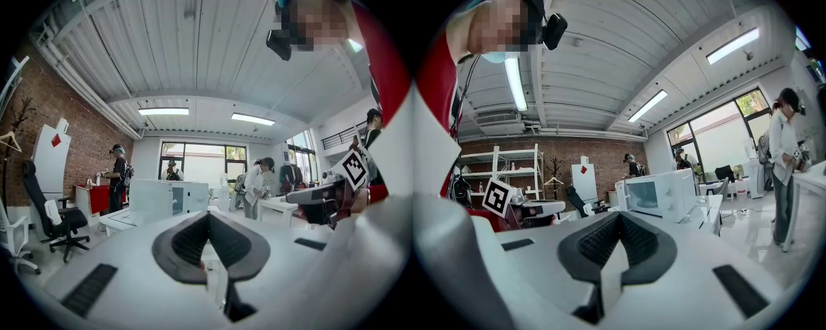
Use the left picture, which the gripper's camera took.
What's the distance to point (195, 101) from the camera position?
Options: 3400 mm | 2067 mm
2067 mm
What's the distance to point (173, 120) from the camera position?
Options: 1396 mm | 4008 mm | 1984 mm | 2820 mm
2820 mm
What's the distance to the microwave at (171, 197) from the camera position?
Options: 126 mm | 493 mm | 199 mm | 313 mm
313 mm
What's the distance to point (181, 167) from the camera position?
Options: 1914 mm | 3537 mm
3537 mm
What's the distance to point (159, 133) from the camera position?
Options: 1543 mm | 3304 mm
3304 mm
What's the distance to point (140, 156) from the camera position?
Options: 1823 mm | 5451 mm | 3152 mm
3152 mm
